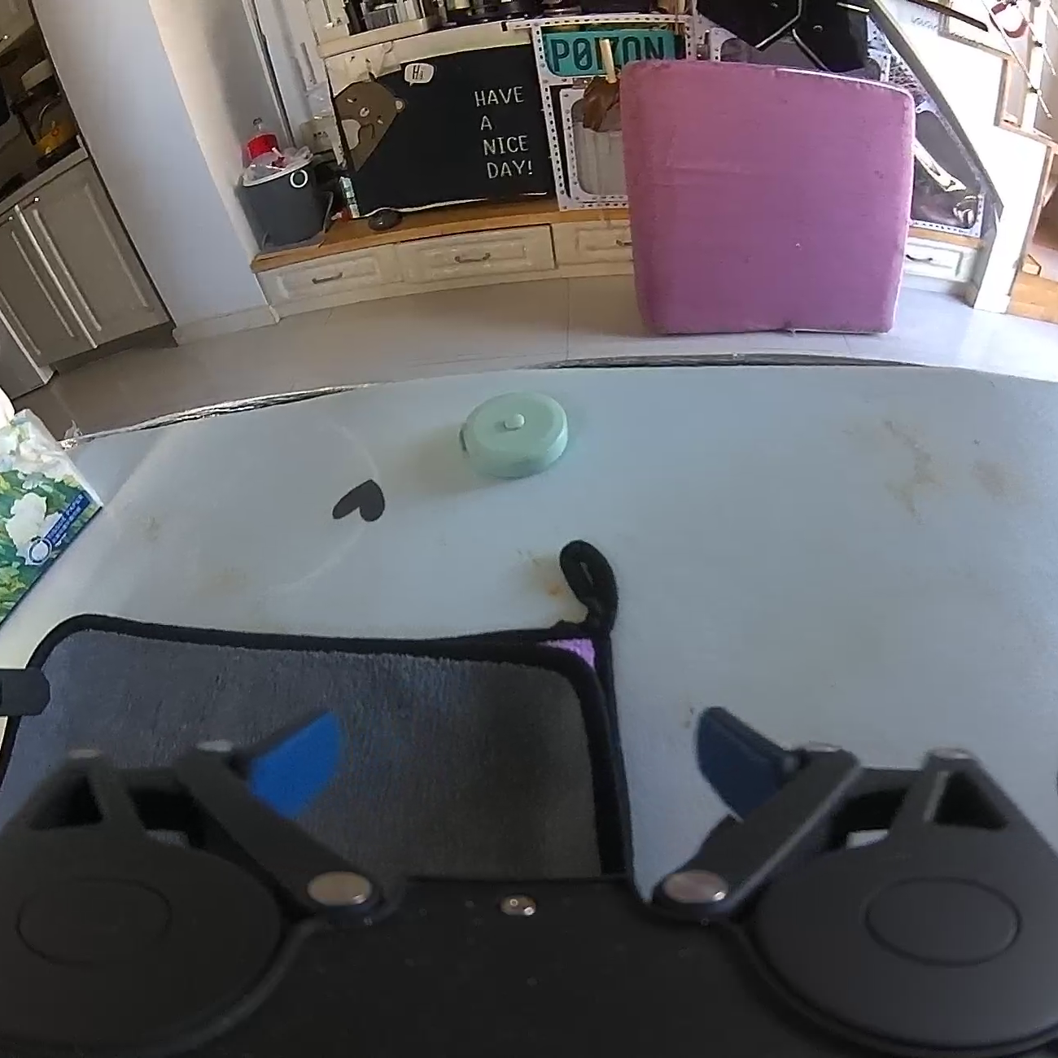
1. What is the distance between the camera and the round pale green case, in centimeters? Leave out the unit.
28.2
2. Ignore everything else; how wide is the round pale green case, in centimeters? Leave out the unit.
5.2
